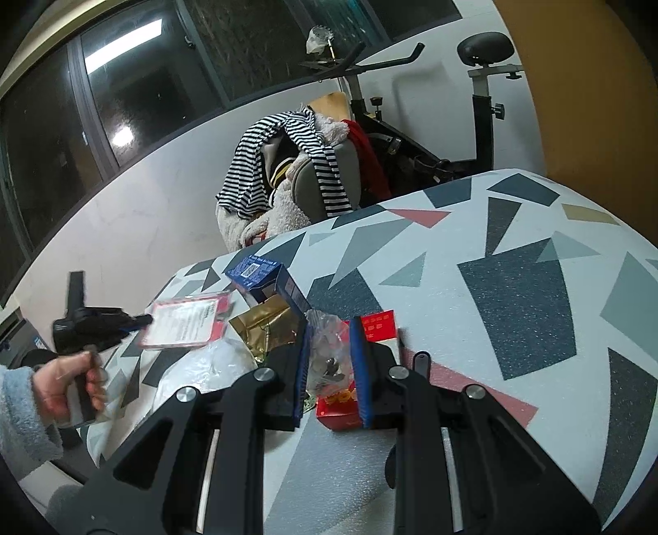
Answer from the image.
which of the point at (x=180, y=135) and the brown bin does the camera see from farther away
no brown bin visible

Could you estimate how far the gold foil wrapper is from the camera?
20.4 cm

